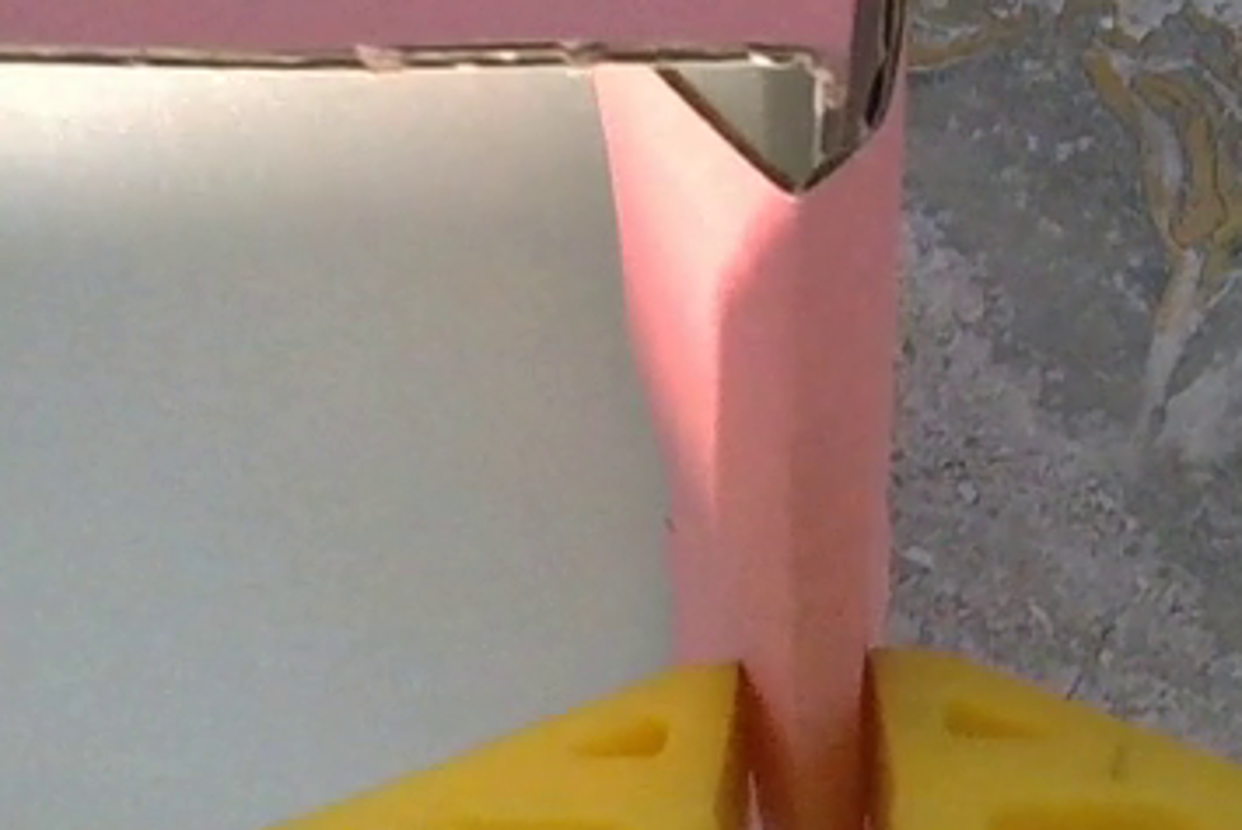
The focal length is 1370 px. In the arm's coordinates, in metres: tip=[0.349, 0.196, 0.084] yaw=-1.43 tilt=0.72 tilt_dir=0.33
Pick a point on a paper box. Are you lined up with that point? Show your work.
Paper box: pixel (243, 376)
Spot straight below the gripper: (811, 729)
Offset right in the picture ≈ -0.064 m
Offset up in the picture ≈ 0.031 m
Picture right, in the arm's axes = (cos(yaw), sin(yaw)) = (cos(-1.43), sin(-1.43)) = (0.140, -0.990)
Picture up, in the arm's axes = (-sin(yaw), cos(yaw)) = (0.990, 0.140)
Move = offset right × picture right + offset up × picture up = -0.064 × (0.140, -0.990) + 0.031 × (0.990, 0.140) = (0.022, 0.068) m
Target = tip + move = (0.349, 0.196) + (0.022, 0.068) = (0.371, 0.264) m
Length of the move = √(0.022² + 0.068²) = 0.071 m
Lined up (within 0.02 m)? 0.071 ≥ 0.02, so no
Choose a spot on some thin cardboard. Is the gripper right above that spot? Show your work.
Thin cardboard: pixel (337, 19)
Spot straight below the gripper: (811, 729)
Offset right in the picture ≈ -0.017 m
Offset up in the picture ≈ 0.038 m
Picture right, in the arm's axes = (cos(yaw), sin(yaw)) = (cos(-1.43), sin(-1.43)) = (0.140, -0.990)
Picture up, in the arm's axes = (-sin(yaw), cos(yaw)) = (0.990, 0.140)
Move = offset right × picture right + offset up × picture up = -0.017 × (0.140, -0.990) + 0.038 × (0.990, 0.140) = (0.035, 0.022) m
Target = tip + move = (0.349, 0.196) + (0.035, 0.022) = (0.384, 0.218) m
Length of the move = √(0.035² + 0.022²) = 0.041 m
Lined up (within 0.02 m)? 0.041 ≥ 0.02, so no
